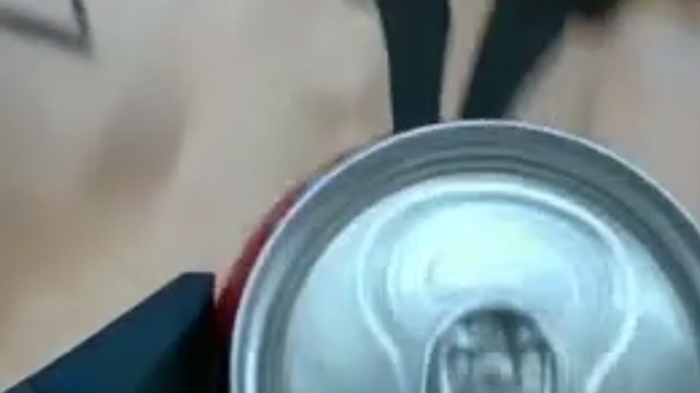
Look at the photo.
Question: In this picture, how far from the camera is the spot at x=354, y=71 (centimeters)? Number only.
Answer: 57.4

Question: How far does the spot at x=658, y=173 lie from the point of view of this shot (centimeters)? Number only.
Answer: 57.8

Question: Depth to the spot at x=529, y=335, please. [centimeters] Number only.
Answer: 9.5

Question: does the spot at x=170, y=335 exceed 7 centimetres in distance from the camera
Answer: Yes

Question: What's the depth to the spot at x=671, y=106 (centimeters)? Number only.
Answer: 60.4

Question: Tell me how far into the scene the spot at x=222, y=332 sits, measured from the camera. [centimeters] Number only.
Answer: 9.4

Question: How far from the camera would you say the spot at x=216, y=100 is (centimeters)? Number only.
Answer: 54.7

